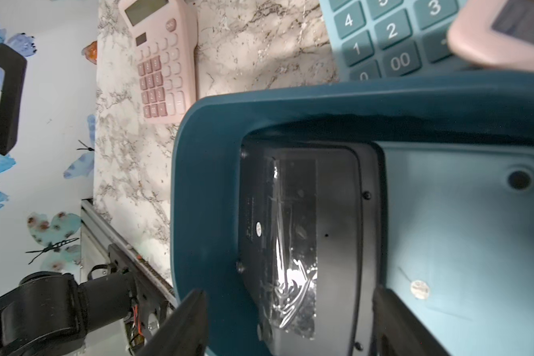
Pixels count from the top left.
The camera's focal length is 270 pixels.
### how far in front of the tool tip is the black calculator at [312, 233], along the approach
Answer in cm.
4.7 centimetres

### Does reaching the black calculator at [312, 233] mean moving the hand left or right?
right

